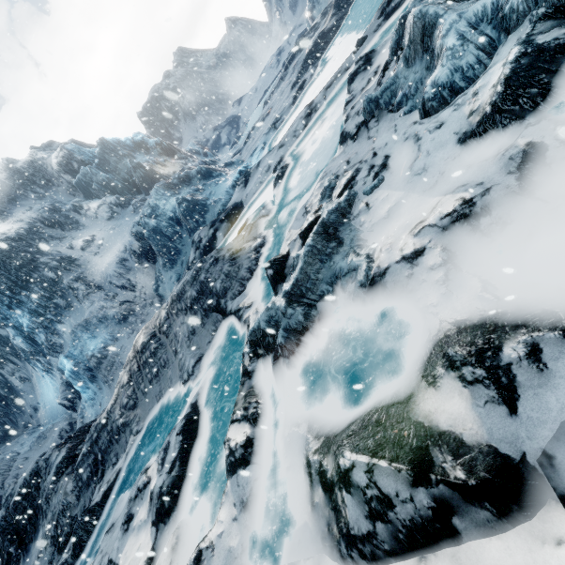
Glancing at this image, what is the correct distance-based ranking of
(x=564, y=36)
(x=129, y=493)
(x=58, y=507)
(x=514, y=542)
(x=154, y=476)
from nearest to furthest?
(x=514, y=542)
(x=564, y=36)
(x=154, y=476)
(x=129, y=493)
(x=58, y=507)

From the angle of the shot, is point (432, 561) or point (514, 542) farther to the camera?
point (432, 561)

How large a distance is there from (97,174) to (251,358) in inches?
1562

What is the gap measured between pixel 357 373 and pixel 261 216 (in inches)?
365

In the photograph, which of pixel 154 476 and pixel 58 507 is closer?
pixel 154 476

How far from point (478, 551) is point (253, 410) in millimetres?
3830

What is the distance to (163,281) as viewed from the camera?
943 inches

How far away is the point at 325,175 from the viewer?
861cm

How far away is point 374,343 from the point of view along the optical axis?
4.60 metres

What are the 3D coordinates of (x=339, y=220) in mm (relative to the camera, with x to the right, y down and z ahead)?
(1215, -1345, 6457)

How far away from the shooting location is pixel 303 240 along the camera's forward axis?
286 inches

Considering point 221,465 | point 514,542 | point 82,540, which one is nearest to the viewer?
point 514,542

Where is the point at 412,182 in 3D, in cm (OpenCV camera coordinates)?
(229, -177, 531)

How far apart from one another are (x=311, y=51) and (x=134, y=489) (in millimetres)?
28554

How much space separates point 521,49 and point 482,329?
4183 mm

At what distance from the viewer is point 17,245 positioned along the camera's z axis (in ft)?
101

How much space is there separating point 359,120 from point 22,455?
3702 cm

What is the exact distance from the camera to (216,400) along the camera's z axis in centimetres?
790

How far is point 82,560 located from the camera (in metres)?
9.63

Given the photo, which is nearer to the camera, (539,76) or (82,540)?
(539,76)

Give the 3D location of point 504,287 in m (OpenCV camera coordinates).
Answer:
(2.43, 0.05, 3.33)

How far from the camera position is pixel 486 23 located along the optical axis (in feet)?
16.8

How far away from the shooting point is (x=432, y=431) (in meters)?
2.84
